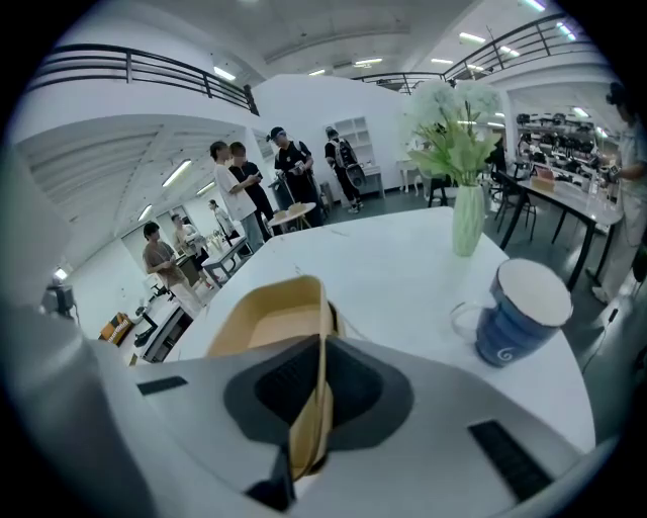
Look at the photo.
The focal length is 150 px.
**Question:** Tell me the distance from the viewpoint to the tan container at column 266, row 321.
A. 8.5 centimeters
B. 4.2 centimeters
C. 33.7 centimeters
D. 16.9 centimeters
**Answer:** D. 16.9 centimeters

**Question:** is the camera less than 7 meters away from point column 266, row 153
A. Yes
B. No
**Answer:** A. Yes

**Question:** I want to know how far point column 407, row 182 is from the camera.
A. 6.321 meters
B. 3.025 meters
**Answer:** B. 3.025 meters

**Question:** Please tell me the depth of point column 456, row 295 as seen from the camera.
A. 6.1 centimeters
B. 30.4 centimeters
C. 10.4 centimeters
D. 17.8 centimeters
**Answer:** D. 17.8 centimeters

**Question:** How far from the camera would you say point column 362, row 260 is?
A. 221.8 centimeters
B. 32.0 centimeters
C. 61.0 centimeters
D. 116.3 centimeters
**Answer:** B. 32.0 centimeters

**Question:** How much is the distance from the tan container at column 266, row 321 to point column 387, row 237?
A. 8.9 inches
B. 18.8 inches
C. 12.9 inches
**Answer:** C. 12.9 inches

